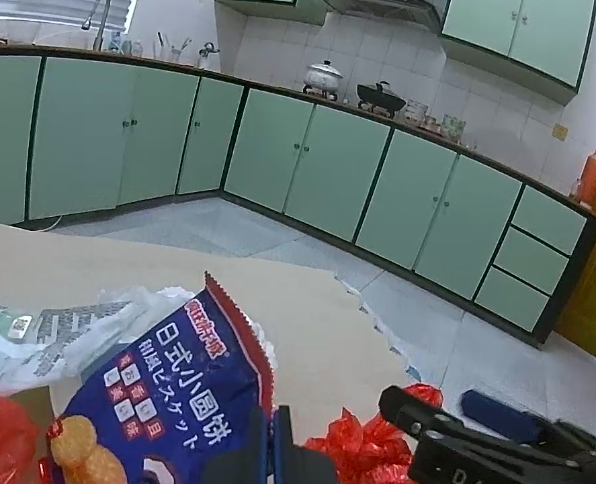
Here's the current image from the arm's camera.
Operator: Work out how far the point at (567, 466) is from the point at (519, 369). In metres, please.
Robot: 1.840 metres.
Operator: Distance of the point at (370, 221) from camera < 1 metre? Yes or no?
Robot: No.
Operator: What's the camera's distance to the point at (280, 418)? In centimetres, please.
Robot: 10.7 centimetres.
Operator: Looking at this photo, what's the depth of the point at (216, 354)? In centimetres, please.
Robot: 13.4 centimetres.
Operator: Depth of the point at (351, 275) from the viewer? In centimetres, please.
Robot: 204.3 centimetres.
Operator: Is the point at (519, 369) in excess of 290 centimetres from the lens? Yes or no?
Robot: No.
